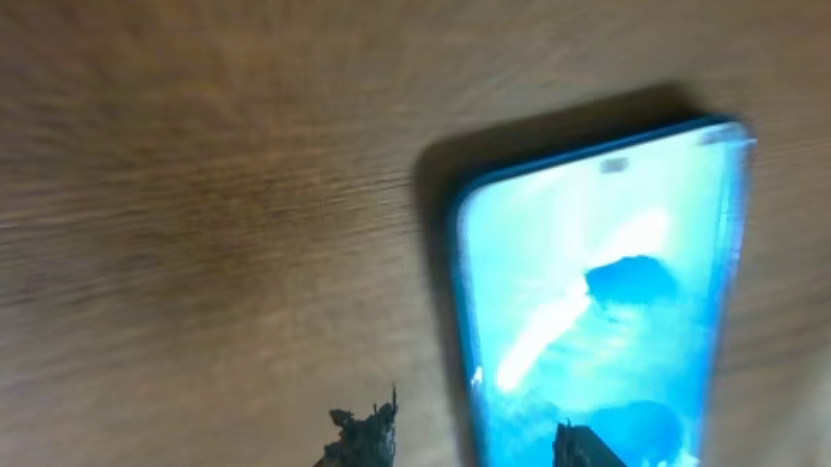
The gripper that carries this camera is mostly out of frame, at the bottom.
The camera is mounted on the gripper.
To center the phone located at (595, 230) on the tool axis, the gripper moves 2.6 cm right and 2.3 cm up.
